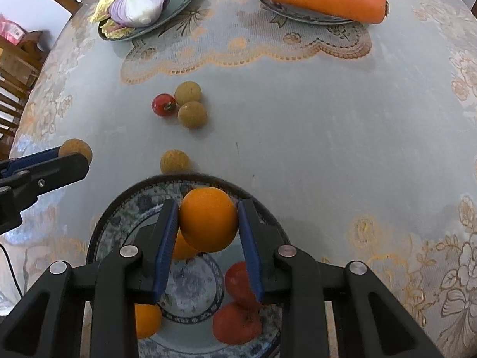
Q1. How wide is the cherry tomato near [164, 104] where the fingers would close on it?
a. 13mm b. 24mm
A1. b.

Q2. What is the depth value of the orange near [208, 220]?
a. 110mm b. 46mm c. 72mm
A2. a.

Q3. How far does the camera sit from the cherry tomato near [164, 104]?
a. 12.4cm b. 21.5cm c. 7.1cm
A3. b.

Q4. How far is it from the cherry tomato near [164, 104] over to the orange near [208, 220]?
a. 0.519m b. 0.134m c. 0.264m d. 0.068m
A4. b.

